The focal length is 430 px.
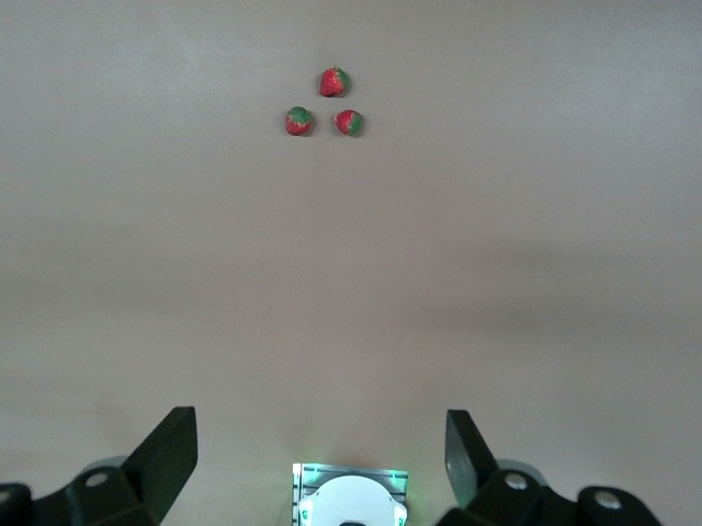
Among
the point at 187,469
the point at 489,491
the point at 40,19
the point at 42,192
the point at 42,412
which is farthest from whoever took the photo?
the point at 42,412

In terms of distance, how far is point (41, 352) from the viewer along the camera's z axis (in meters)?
0.676

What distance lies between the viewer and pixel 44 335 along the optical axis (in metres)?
0.667

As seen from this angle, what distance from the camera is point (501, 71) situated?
0.531m

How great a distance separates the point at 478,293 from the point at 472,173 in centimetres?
17.3

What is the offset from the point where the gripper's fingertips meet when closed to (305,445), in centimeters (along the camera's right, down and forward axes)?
(-7.1, 24.5, 54.8)

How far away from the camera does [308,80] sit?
542mm

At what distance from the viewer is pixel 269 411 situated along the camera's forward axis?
694 mm

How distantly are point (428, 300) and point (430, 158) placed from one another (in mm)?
204

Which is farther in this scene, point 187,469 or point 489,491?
point 187,469

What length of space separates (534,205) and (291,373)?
43.9 cm

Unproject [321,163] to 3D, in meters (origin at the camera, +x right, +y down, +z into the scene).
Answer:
(-0.043, -0.136, 0.573)

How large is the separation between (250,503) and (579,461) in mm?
573

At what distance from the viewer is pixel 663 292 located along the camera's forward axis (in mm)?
608

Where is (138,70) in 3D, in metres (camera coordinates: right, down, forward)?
(-0.279, -0.252, 0.546)

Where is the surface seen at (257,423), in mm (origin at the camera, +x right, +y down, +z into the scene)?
(-160, 264, 702)

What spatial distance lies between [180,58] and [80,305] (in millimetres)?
398

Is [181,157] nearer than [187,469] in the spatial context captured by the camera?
No

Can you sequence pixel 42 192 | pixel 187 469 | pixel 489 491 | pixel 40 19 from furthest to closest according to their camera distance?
pixel 42 192 → pixel 40 19 → pixel 187 469 → pixel 489 491

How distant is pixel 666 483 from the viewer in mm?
706

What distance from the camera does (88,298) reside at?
2.115ft

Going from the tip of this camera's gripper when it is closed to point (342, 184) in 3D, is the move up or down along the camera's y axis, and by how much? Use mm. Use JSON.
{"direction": "up", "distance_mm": 169}

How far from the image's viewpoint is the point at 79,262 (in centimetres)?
62.8

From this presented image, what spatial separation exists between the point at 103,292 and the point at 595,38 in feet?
2.487

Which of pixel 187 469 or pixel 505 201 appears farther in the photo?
pixel 505 201

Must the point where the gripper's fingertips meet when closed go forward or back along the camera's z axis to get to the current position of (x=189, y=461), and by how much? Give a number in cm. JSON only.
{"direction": "back", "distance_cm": 2.2}

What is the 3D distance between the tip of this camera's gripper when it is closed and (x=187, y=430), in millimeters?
50
